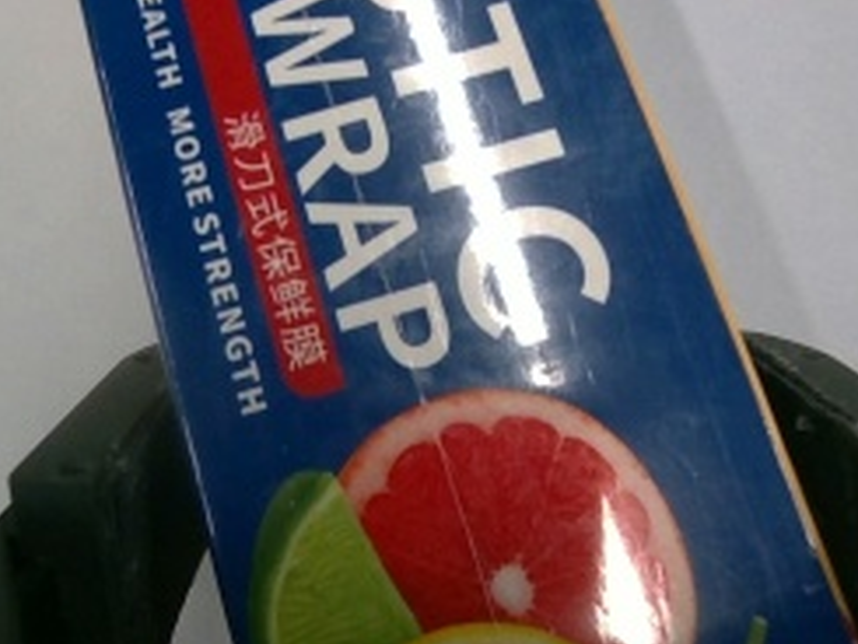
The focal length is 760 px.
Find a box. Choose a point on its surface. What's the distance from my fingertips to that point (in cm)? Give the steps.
Where the fingertips would meet: pixel (486, 404), depth ~ 11.2 cm
Box: pixel (527, 596), depth ~ 6.6 cm
Ahead = object depth - fingertip depth = 6.6 - 11.2 = -4.6 cm
Right of the fingertips ~ 0.0 cm
Down from the fingertips ~ 1.4 cm
Straight-line distance = sqrt(ahead**2 + right**2 + down**2) = sqrt((-4.6)**2 + 0.0**2 + 1.4**2) = 4.8 cm
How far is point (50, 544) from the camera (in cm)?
6.5
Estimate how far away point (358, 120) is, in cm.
7.4
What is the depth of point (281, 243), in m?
0.07
